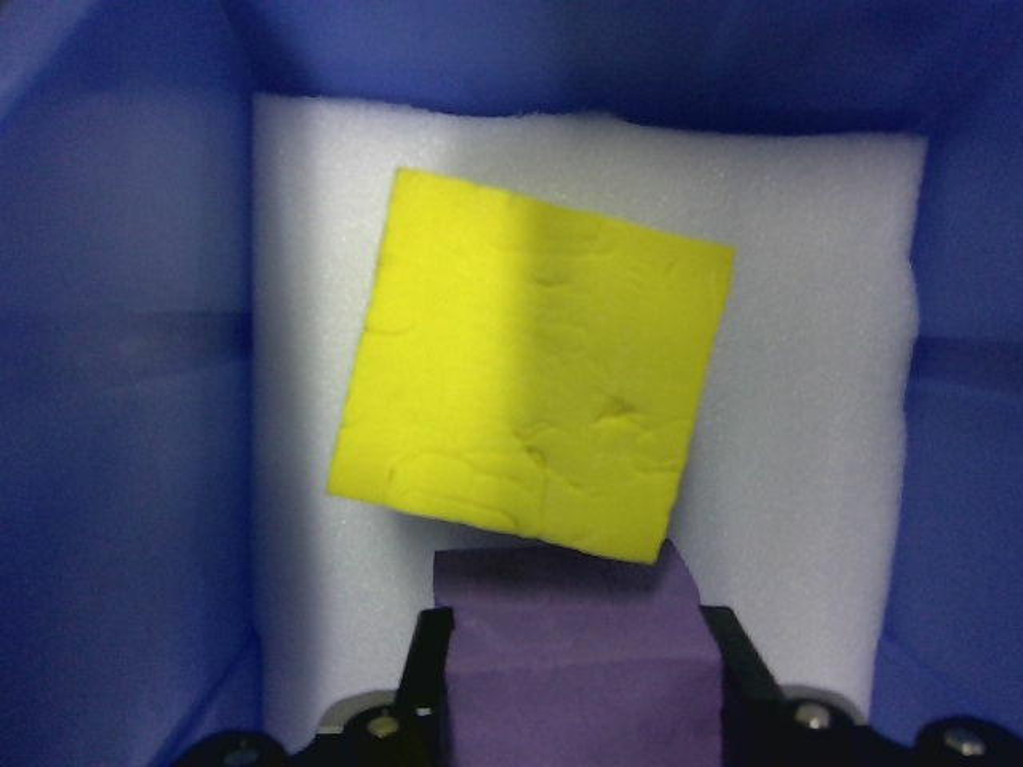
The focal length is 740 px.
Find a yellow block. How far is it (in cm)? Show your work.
Pixel: (537, 342)
Opposite edges: (364, 331), (698, 405)
Size in the image = √((698 - 364)² + (405 - 331)²) = 342 px
True size ≈ 6.0 cm
Depth = focal length × true size / size in the image = 740 × 6.0 / 342 = 13.0 cm
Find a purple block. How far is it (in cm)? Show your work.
Pixel: (584, 659)
Opposite edges: (448, 661), (718, 654)
Size in the image = √((718 - 448)² + (661 - 654)²) = 270 px
True size ≈ 4.7 cm
Depth = focal length × true size / size in the image = 740 × 4.7 / 270 = 12.9 cm
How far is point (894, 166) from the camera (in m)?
0.191
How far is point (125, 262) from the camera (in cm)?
12.7
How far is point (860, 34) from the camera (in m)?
0.163
